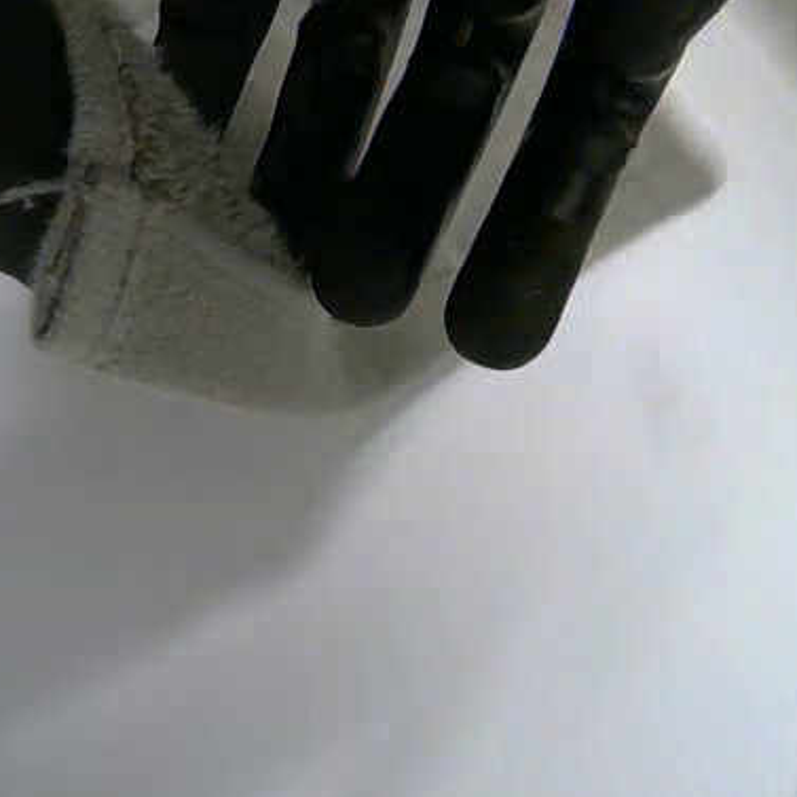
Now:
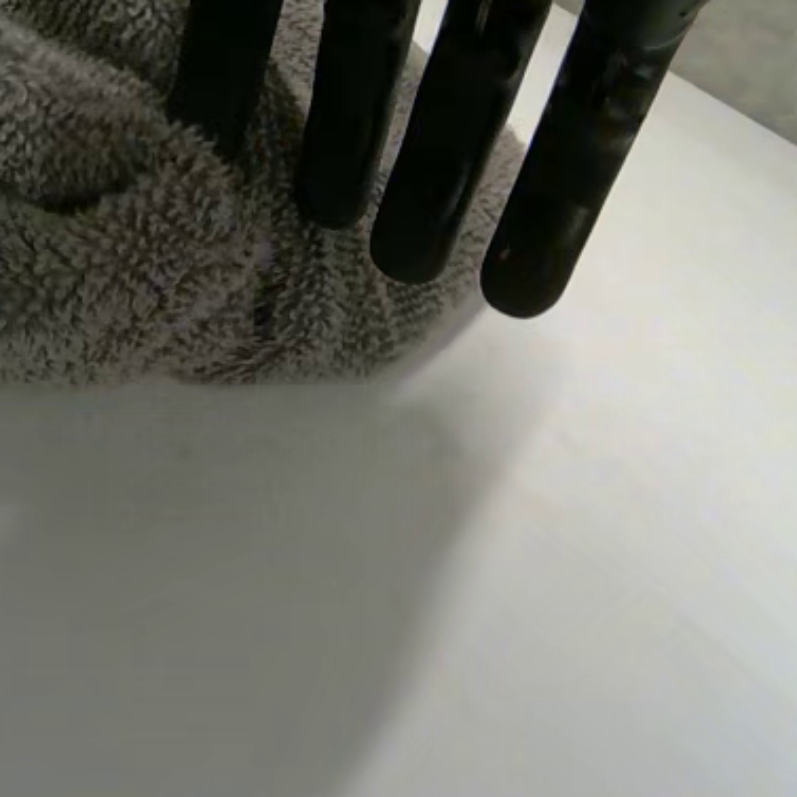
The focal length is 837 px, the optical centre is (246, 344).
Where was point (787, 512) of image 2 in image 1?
[459, 404]
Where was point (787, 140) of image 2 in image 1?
out of view
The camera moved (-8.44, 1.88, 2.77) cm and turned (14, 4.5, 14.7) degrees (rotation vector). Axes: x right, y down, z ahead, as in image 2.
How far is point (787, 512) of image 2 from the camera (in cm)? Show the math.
Match in image 1: (459, 404)
Lens distortion: small
Without the rotation = (459, 404) rotated by (-14, -4.5, -14.7) degrees = (433, 562)
Shift in x = 433 − 787 = -354 px
Pixels from centre = 433 − 246 = 187 px
Depth = (focal length × move right − pixels from centre × move ahead) / shift = (837 × (-8.44) − 187 × 2.77) / (-354) = (-7064.28 − 517.99) / (-354) = -7582.27 / (-354) = 21.4 cm
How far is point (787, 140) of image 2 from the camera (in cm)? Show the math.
Match in image 1: out of view, so can't triangulate
Estimated depth ≈ 58.1 cm
